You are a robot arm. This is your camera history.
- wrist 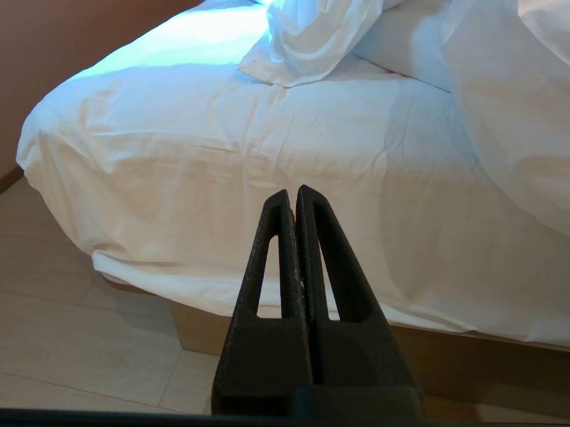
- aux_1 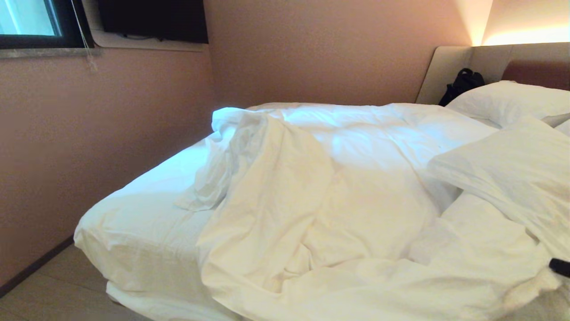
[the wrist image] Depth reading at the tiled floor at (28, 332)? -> 34.1 in from the camera.
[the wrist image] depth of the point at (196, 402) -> Somewhere near 29.4 in.
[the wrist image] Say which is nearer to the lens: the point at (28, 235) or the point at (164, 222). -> The closer one is the point at (164, 222).
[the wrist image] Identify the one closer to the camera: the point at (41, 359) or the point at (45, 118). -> The point at (45, 118) sits closer.
